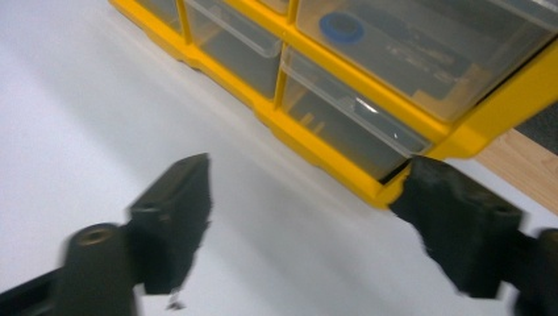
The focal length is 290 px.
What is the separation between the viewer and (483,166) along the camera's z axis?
11.74 inches

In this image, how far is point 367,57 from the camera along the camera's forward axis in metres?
0.167

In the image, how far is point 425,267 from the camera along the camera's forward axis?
0.805ft

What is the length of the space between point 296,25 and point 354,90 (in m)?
0.056

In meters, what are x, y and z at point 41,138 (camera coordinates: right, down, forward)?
(-0.219, -0.017, 0.263)

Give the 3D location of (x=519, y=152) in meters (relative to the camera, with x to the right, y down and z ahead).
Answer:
(0.286, -0.006, 0.338)

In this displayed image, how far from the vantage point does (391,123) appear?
18.2 cm

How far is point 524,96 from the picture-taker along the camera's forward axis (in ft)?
0.398

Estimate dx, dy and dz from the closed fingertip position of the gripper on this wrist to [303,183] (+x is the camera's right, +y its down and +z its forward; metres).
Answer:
(0.015, 0.018, 0.157)

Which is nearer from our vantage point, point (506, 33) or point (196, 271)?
point (506, 33)

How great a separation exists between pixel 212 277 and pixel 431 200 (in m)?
0.191

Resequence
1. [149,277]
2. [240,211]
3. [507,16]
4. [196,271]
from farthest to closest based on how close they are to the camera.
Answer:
[240,211] > [196,271] > [507,16] > [149,277]

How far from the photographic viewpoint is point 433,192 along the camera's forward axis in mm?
83

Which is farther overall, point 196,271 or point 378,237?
point 378,237

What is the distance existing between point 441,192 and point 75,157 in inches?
11.48

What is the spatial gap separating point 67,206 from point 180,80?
15.9cm

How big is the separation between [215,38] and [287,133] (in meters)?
0.110

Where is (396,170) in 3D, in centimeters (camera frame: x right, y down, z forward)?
(9.1, 1.0, 21.9)

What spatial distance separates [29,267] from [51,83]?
0.593 ft

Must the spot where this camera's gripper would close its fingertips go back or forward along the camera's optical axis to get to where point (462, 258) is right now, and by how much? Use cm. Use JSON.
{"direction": "back", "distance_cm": 4.0}

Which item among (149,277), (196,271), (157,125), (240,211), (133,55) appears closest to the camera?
(149,277)

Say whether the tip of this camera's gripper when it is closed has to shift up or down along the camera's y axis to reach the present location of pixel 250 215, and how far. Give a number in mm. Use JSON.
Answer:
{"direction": "down", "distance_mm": 44}

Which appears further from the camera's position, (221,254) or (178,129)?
(178,129)

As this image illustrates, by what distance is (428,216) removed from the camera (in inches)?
3.36

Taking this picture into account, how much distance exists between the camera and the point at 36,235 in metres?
0.227

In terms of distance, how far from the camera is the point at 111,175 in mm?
254

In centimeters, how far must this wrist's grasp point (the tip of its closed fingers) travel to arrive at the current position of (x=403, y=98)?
9.6
